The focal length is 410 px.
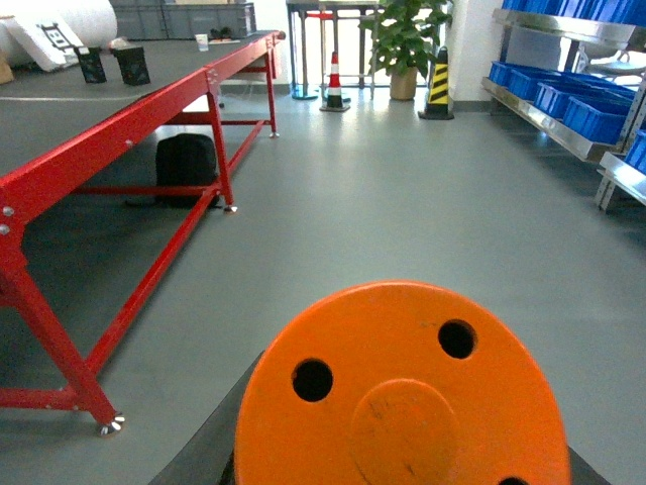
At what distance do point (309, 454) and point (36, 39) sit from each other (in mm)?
2374

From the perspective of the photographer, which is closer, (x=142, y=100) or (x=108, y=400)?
(x=108, y=400)

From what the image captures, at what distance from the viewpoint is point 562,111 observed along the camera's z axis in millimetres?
2704

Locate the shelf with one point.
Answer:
(544, 126)

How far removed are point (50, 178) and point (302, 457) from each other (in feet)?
3.607

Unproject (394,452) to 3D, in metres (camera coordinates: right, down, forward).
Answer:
(0.011, 0.035, 0.070)

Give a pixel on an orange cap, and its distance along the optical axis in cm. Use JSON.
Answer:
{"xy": [404, 394], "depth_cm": 7.4}

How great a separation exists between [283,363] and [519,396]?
1.74 inches

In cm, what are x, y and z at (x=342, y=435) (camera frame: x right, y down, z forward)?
(0.3, 3.4, 7.4)

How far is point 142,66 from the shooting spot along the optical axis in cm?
157.1

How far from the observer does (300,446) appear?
0.073 meters

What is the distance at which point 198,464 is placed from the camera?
0.266 ft

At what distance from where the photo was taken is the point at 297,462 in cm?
7.2

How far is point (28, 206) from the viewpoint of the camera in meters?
0.875

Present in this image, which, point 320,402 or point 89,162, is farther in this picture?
point 89,162

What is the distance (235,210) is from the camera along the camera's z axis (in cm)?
245.4

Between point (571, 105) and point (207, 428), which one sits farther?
point (571, 105)

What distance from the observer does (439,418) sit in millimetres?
72

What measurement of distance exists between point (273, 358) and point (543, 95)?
11.186ft
